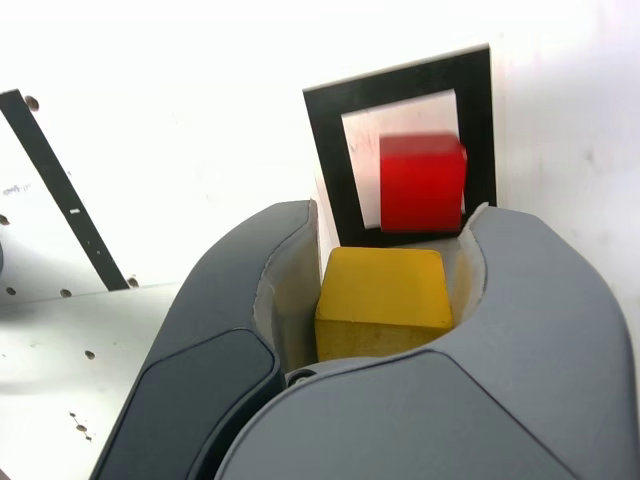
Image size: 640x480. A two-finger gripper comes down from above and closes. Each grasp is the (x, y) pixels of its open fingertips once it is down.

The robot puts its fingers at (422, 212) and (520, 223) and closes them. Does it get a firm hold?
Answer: No

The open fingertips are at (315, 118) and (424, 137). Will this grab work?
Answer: No

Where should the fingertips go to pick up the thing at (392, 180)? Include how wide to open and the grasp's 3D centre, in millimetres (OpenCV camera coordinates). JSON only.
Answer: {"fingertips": [[360, 179], [473, 173]], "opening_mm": 62, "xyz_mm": [55, -36, 218]}

